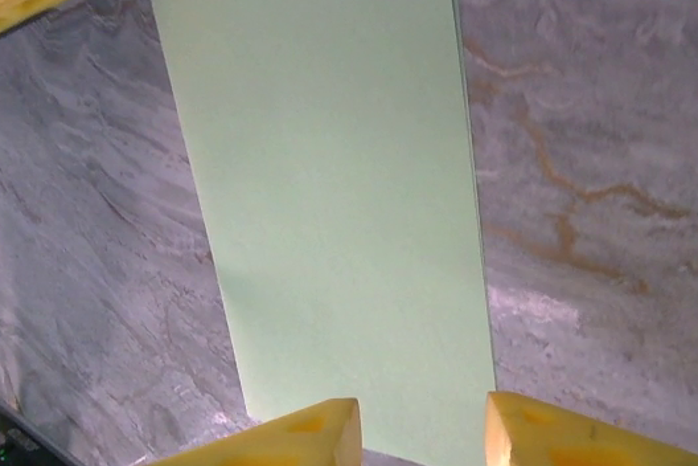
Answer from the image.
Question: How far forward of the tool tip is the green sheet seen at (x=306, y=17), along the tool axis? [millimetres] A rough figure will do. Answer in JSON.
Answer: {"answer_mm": 70}

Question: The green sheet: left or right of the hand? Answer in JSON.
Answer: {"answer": "left"}

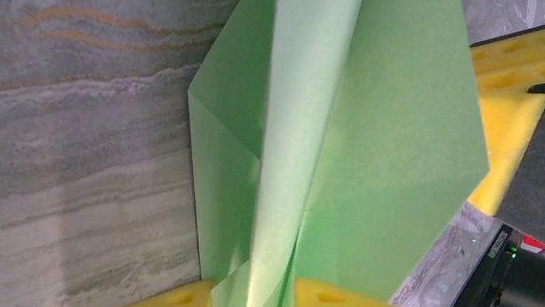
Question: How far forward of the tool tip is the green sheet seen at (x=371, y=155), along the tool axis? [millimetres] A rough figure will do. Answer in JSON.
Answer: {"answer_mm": 6}

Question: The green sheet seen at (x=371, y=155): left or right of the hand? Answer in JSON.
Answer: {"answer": "right"}

